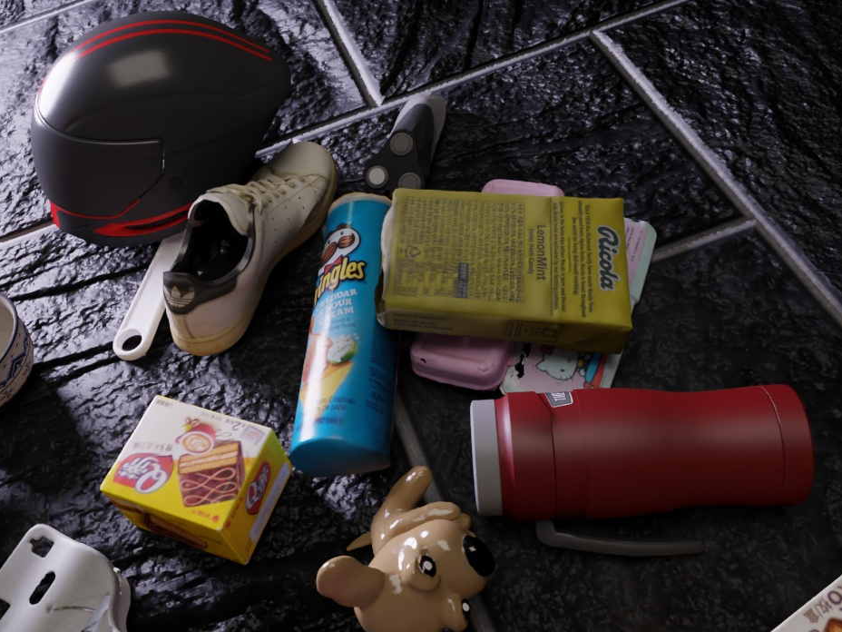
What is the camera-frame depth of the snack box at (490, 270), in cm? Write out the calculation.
Edges: (383, 266), (628, 279)
Actual span across the line of sight ≈ 18.3 cm
Span in the image = √((628 − 383)² + (279 − 266)²) = 245 px
Focal length ≈ 830 px
Distance from the camera = focal length × actual span / span in the image = 830 × 18.3 / 245 = 62.0 cm
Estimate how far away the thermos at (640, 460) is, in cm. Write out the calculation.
Edges: (473, 475), (813, 468)
Actual span across the line of sight ≈ 22.0 cm
Span in the image = √((813 − 473)² + (475 − 468)²) = 340 px
Distance from the camera = focal length × actual span / span in the image = 830 × 22.0 / 340 = 53.7 cm
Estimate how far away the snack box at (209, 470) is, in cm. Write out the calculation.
Edges: (122, 449), (276, 504)
Actual span across the line of sight ≈ 11.9 cm
Span in the image = √((276 − 122)² + (504 − 449)²) = 164 px
Distance from the camera = focal length × actual span / span in the image = 830 × 11.9 / 164 = 60.2 cm
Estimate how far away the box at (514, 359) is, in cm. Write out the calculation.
Edges: (556, 186), (489, 391)
Actual span across the line of sight ≈ 17.0 cm
Span in the image = √((556 − 489)² + (391 − 186)²) = 216 px
Distance from the camera = focal length × actual span / span in the image = 830 × 17.0 / 216 = 65.3 cm
